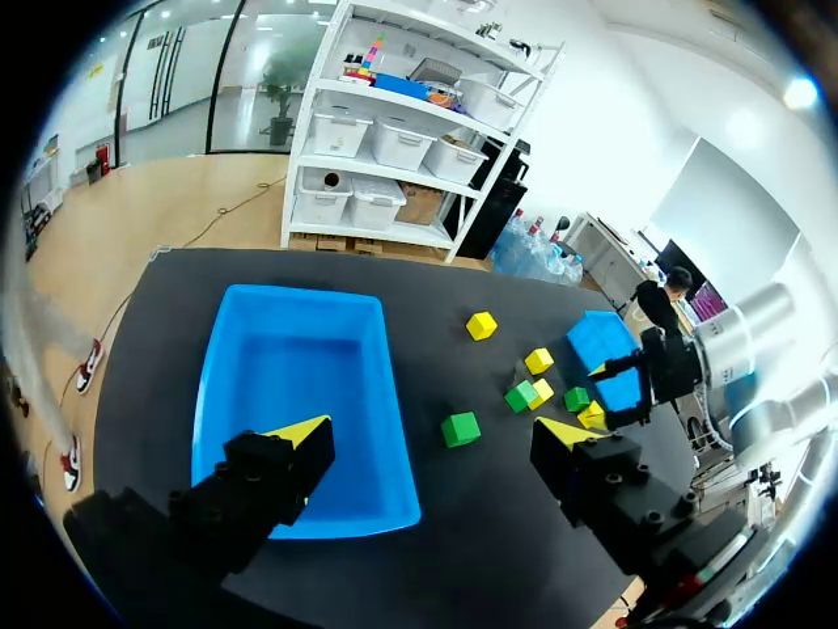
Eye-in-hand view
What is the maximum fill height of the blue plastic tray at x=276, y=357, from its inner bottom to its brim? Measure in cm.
6.8
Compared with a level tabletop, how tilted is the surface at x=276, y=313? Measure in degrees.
89
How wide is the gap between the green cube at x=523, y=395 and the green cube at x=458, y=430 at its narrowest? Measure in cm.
8.4
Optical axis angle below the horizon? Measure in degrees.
42
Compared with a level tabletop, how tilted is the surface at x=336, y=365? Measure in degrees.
1
